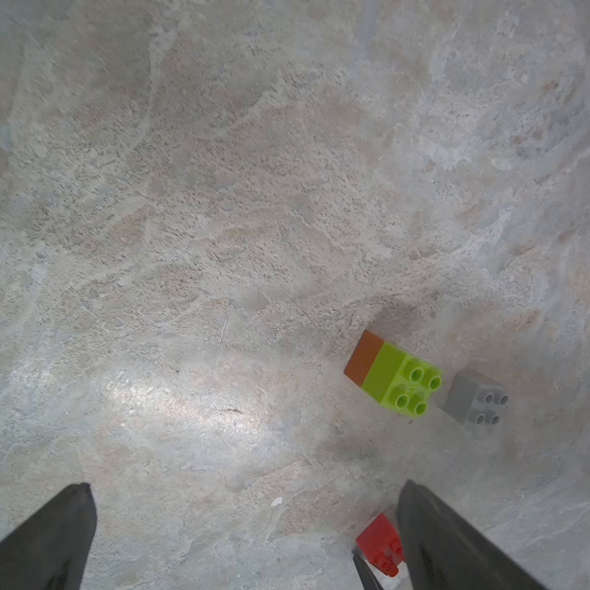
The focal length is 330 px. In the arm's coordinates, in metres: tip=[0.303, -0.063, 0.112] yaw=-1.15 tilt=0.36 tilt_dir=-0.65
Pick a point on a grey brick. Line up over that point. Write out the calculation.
Grey brick: at (475, 398)
Where the gripper would land: (192, 355)
Gap right in the picture ≈ 0.203 m
Gap up in the picture ≈ -0.055 m
Picture right, in the arm's axes = (cos(yaw), sin(yaw)) = (cos(-1.15), sin(-1.15)) = (0.408, -0.913)
Picture up, in the arm's axes = (-sin(yaw), cos(yaw)) = (0.913, 0.408)
Move = gap right · picture right + gap up · picture up = 0.203 · (0.408, -0.913) + (-0.055) · (0.913, 0.408) = (0.033, -0.208) m
New position = tip + move = (0.303, -0.063) + (0.033, -0.208) = (0.336, -0.271) m
Distance to move = √(0.033² + (-0.208)²) = 0.211 m
Lined up before moving (within 0.02 m)? 0.211 ≥ 0.02, so no
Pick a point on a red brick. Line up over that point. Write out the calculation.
Red brick: at (381, 544)
Where the gripper would land: (192, 355)
Gap right in the picture ≈ 0.138 m
Gap up in the picture ≈ -0.166 m
Picture right, in the arm's axes = (cos(yaw), sin(yaw)) = (cos(-1.15), sin(-1.15)) = (0.408, -0.913)
Picture up, in the arm's axes = (-sin(yaw), cos(yaw)) = (0.913, 0.408)
Move = gap right · picture right + gap up · picture up = 0.138 · (0.408, -0.913) + (-0.166) · (0.913, 0.408) = (-0.095, -0.194) m
New position = tip + move = (0.303, -0.063) + (-0.095, -0.194) = (0.208, -0.257) m
Distance to move = √((-0.095)² + (-0.194)²) = 0.216 m
Lined up before moving (within 0.02 m)? 0.216 ≥ 0.02, so no
